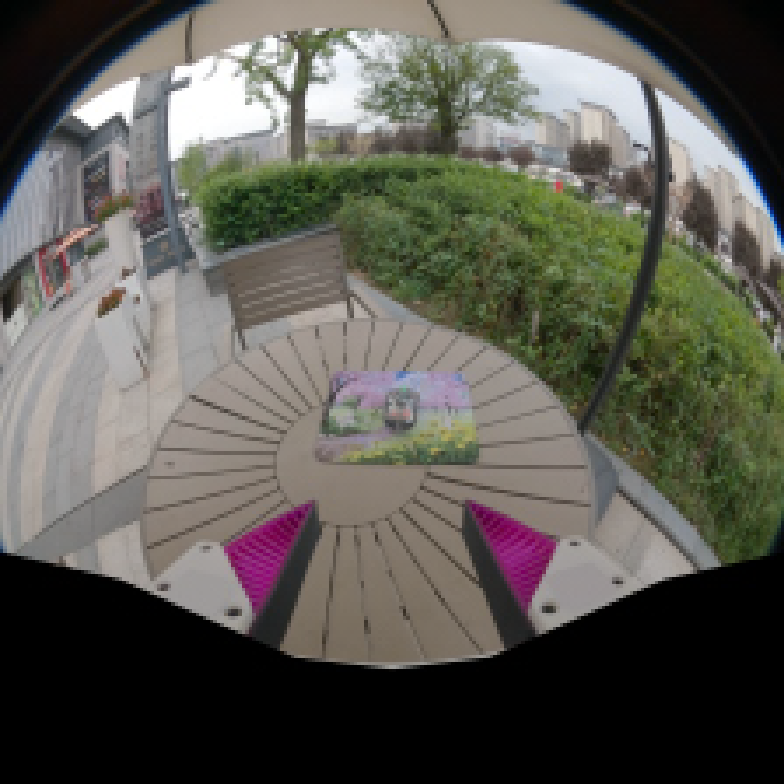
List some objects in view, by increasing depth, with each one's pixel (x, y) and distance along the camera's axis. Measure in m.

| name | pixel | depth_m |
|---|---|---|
| colorful floral placemat | [372, 418] | 0.540 |
| brown slatted chair | [271, 281] | 1.090 |
| green tree | [323, 145] | 3.867 |

